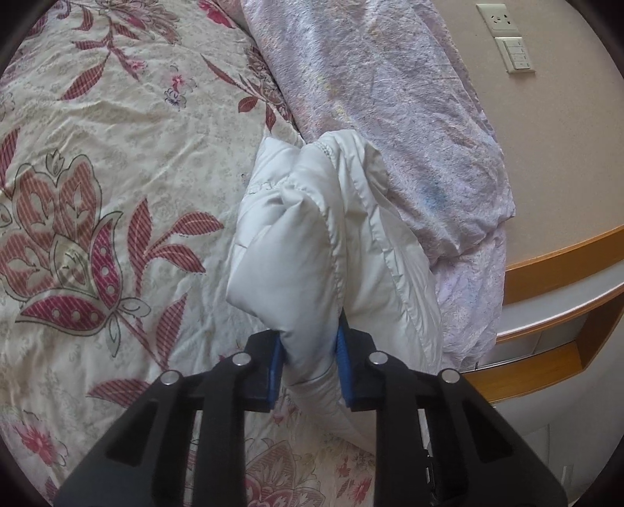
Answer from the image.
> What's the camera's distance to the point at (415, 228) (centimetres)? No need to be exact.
Approximately 33cm
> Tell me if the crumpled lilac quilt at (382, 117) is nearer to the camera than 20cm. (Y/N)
N
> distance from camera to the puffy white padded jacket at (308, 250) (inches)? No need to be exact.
Approximately 4in
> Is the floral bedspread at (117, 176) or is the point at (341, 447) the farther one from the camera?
The point at (341, 447)
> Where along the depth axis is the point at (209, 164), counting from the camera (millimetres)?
Approximately 144mm
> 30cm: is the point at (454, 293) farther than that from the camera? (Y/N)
Y
